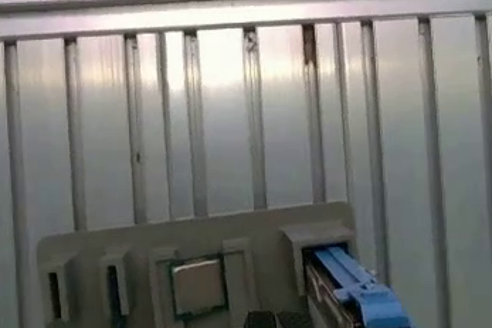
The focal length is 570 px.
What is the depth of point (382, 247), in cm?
38.1
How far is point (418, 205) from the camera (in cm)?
38.1
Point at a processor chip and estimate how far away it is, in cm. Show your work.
Position in the image: (197, 288)
Opposite edges: (195, 260), (201, 314)
Apparent size = √((201 − 195)² + (314 − 260)²) = 54 px
Real size ≈ 3.5 cm
Distance = focal length × real size ÷ apparent size = 570 × 3.5 ÷ 54 = 36.9 cm
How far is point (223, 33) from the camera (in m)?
0.380
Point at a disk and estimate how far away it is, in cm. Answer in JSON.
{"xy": [359, 305], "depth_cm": 22.2}
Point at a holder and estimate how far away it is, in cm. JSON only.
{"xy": [94, 263], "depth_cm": 36.2}
